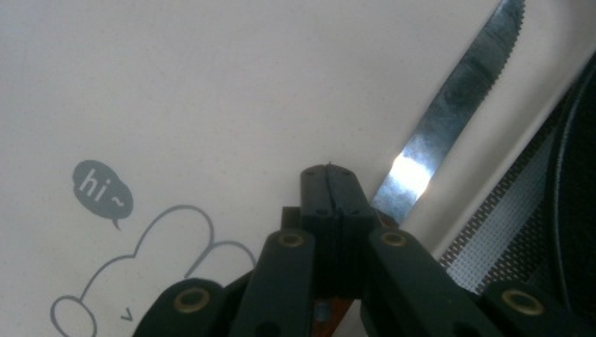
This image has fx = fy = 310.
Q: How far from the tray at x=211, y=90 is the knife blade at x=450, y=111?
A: roughly 95 millimetres
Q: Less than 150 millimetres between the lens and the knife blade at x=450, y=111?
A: Yep
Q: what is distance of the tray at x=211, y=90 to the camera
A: Around 128 millimetres.
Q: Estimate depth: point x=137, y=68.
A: About 133 millimetres.
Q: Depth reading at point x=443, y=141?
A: 112 millimetres or so.
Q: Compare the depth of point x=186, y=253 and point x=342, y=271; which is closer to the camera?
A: Point x=342, y=271 sits closer.
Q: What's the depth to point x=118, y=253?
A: Its depth is about 121 millimetres.
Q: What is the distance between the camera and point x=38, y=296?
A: It's 122 millimetres away.
